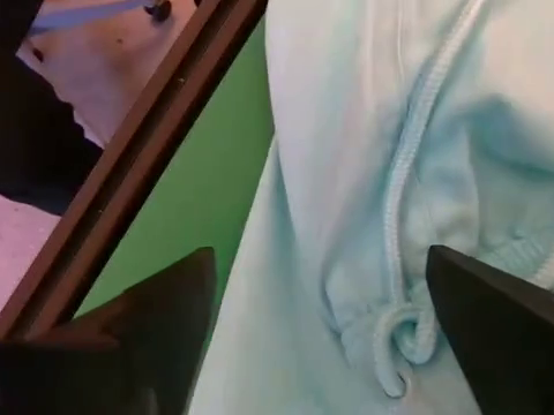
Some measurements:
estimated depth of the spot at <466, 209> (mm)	116
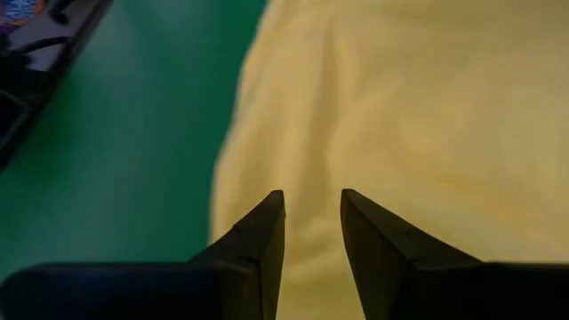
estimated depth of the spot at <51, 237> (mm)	196
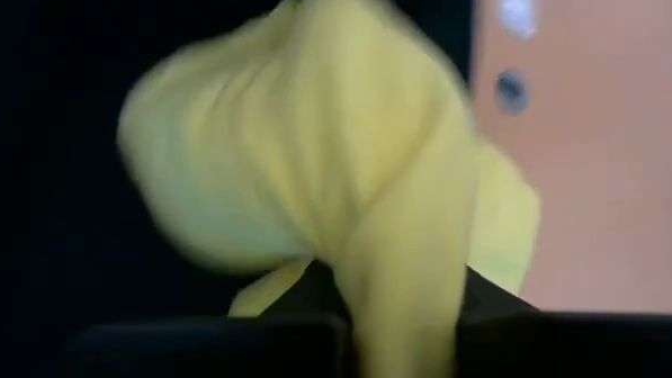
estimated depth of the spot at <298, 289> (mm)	66
